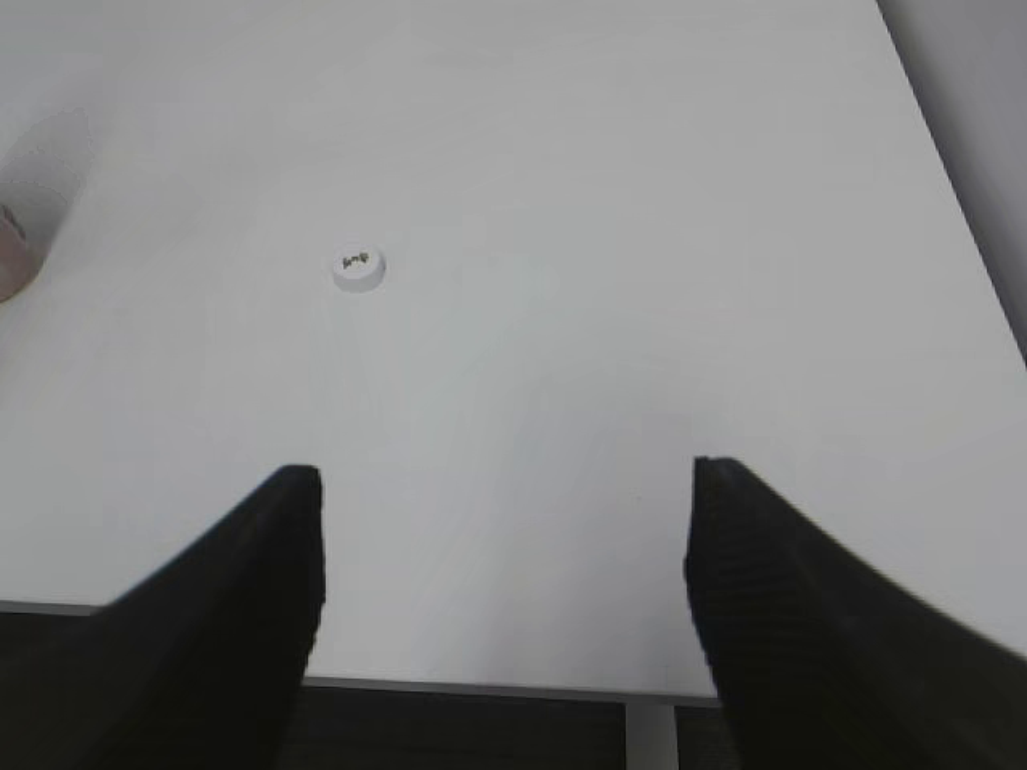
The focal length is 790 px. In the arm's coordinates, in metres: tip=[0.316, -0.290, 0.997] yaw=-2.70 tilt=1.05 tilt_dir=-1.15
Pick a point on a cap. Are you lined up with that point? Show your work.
Cap: at (357, 267)
Where the gripper would land if lowered straight down: (482, 763)
Gap right in the picture: about -0.071 m
Gap up in the picture: about 0.249 m
Picture right, in the arm's axes = (cos(yaw), sin(yaw)) = (cos(-2.70), sin(-2.70)) = (-0.904, -0.427)
Picture up, in the arm's axes = (-sin(yaw), cos(yaw)) = (0.427, -0.904)
Move = gap right * picture right + gap up * picture up = -0.071 * (-0.904, -0.427) + 0.249 * (0.427, -0.904) = (0.171, -0.195) m
Goal = tip + move = (0.316, -0.290) + (0.171, -0.195) = (0.487, -0.485) m
Distance to move = sqrt(0.171^2 + (-0.195)^2) = 0.259 m
Lined up (within 0.02 m)? 0.259 >= 0.02, so no
